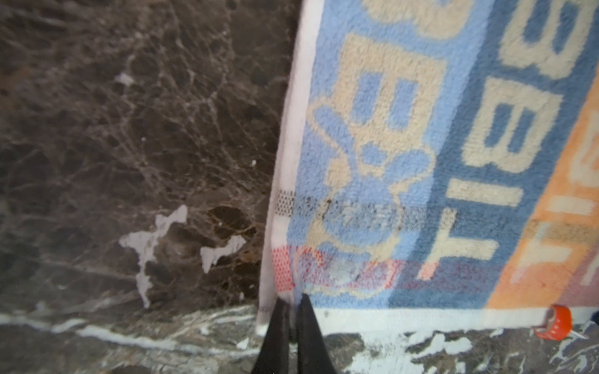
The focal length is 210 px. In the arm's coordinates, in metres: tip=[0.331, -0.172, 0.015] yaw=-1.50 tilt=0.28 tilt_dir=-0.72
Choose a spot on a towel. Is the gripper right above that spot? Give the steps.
Towel: pixel (405, 162)
Spot straight below the gripper: (286, 294)
Error right in the picture ~ 0.046 m
Error up in the picture ~ 0.061 m
Picture right, in the arm's axes = (cos(yaw), sin(yaw)) = (cos(-1.50), sin(-1.50)) = (0.071, -0.997)
Picture up, in the arm's axes = (-sin(yaw), cos(yaw)) = (0.997, 0.071)
Move = error right * picture right + error up * picture up = 0.046 * (0.071, -0.997) + 0.061 * (0.997, 0.071) = (0.064, -0.042) m
New position = tip + move = (0.331, -0.172) + (0.064, -0.042) = (0.395, -0.214) m
Length of the move = sqrt(0.064**2 + (-0.042)**2) = 0.077 m
Lined up (within 0.02 m)? 0.077 >= 0.02, so no
